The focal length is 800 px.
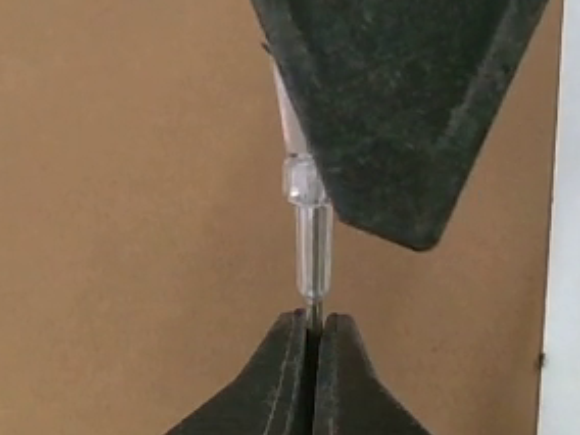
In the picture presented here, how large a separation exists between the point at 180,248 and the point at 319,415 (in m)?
0.201

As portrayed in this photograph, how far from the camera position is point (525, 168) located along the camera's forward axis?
0.867 ft

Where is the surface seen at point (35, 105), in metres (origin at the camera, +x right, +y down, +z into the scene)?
(-0.106, -0.047, 0.347)

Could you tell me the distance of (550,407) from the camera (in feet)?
0.737

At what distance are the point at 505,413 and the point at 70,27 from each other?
9.82 inches

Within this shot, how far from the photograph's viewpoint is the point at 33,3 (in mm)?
375

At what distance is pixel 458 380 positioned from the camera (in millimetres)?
240

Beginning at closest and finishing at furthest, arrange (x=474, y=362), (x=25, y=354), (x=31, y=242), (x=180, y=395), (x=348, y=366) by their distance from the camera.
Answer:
1. (x=348, y=366)
2. (x=474, y=362)
3. (x=180, y=395)
4. (x=25, y=354)
5. (x=31, y=242)

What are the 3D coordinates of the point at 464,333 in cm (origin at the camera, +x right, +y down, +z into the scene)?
(5.5, 3.6, 24.6)

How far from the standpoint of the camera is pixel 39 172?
330mm

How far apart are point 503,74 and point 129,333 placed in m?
0.221

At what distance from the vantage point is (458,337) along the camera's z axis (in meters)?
0.246

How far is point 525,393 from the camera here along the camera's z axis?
231 millimetres

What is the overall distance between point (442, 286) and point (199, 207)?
0.316 ft

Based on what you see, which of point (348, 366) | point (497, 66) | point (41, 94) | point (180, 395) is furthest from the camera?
point (41, 94)

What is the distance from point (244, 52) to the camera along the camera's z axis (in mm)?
324

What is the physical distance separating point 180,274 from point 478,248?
0.105m

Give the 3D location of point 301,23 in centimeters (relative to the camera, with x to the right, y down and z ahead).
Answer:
(0.1, -2.1, 8.6)

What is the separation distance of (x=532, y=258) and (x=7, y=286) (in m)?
0.193

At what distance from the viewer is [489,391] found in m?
0.235

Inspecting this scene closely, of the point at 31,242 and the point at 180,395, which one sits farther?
the point at 31,242

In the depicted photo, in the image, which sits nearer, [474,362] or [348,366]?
[348,366]

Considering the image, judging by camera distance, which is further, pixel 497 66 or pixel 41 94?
pixel 41 94
